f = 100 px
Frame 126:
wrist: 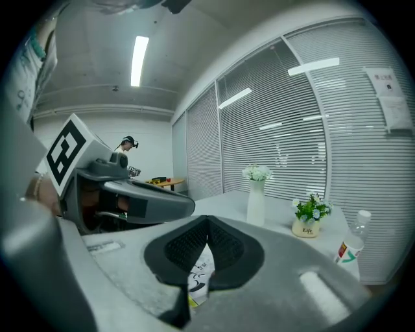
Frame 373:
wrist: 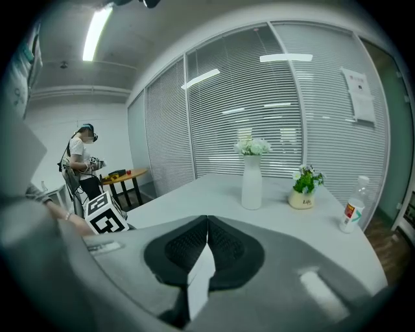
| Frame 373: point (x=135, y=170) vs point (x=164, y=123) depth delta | 0.43 meters |
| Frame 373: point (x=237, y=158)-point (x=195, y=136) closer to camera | point (x=237, y=158) |
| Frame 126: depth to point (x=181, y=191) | 2.60 meters |
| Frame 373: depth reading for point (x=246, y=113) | 0.78 meters |
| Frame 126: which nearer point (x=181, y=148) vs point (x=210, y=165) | point (x=210, y=165) |
